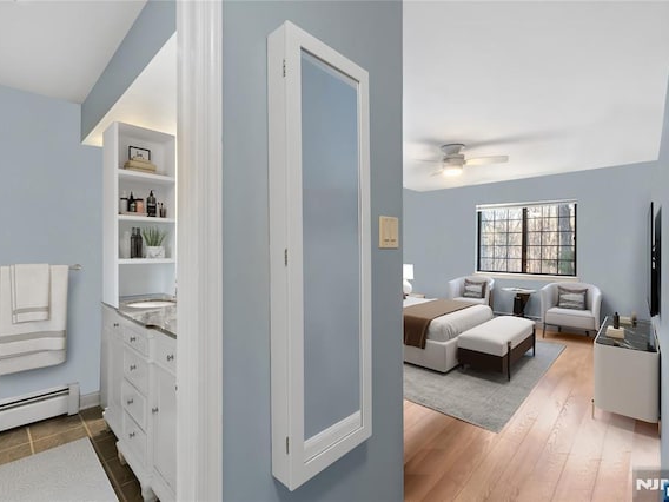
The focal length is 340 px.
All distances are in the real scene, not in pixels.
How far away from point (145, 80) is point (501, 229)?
6157 millimetres

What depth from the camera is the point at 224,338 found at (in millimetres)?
923

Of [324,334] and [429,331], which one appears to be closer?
[324,334]

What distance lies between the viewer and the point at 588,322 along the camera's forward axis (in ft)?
15.6

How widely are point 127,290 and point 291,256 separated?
2213 mm

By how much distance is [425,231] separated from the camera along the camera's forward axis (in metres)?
7.27

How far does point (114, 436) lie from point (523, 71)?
3.94 m

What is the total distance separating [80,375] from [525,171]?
6.21 metres

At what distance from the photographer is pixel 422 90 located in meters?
2.83

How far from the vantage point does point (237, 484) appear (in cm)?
96

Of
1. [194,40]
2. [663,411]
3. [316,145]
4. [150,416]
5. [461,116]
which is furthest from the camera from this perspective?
[461,116]

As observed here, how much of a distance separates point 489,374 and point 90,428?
3.58 m

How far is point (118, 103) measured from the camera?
2.09 meters

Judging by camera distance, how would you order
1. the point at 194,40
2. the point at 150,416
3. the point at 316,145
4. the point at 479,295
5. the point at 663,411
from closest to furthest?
the point at 194,40
the point at 316,145
the point at 150,416
the point at 663,411
the point at 479,295

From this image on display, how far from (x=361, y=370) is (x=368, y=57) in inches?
48.9

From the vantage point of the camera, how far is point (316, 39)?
1.12m

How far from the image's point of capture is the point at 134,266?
2696mm

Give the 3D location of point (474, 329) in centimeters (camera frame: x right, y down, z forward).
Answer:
(155, 87, 379)

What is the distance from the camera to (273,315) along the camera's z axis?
40.3 inches

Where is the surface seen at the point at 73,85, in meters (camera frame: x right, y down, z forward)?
(-1.92, -1.22, 2.49)

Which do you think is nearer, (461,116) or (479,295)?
(461,116)

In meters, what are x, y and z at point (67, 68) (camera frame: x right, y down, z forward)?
(-1.80, -1.23, 2.27)

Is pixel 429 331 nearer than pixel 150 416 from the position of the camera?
No
